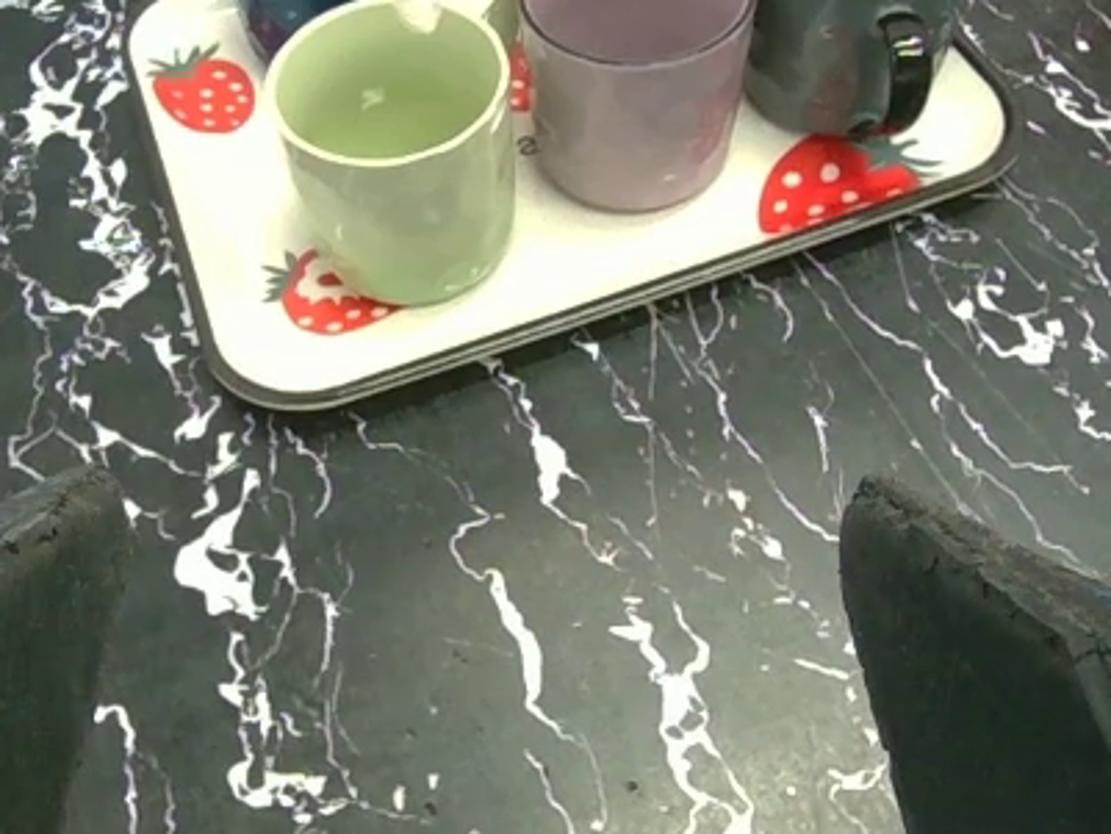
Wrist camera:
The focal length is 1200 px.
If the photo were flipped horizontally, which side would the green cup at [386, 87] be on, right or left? right
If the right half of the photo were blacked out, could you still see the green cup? yes
